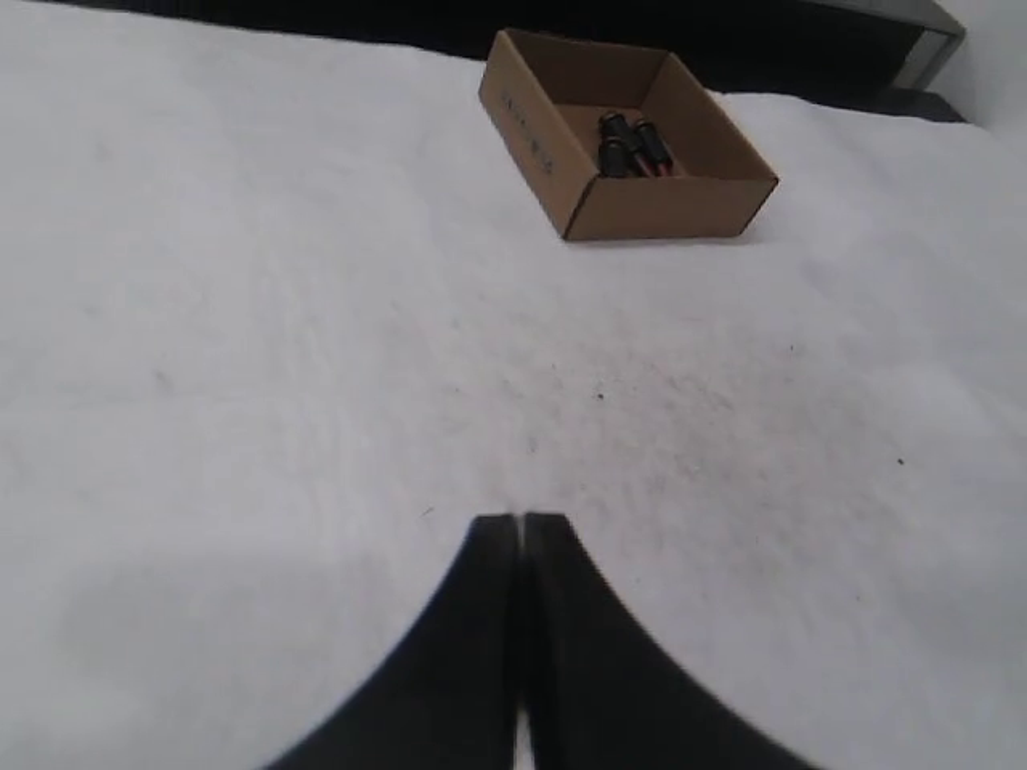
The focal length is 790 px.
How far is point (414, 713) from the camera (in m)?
0.069
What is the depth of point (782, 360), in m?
0.462
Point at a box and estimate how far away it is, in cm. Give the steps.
Pixel: (666, 210)
Edge pixels: (495, 128), (770, 168)
Size in the image = √((770 − 495)² + (168 − 128)²) = 278 px
Real size ≈ 18.2 cm
Depth = focal length × real size / size in the image = 790 × 18.2 / 278 = 51.7 cm
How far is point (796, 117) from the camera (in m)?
0.701
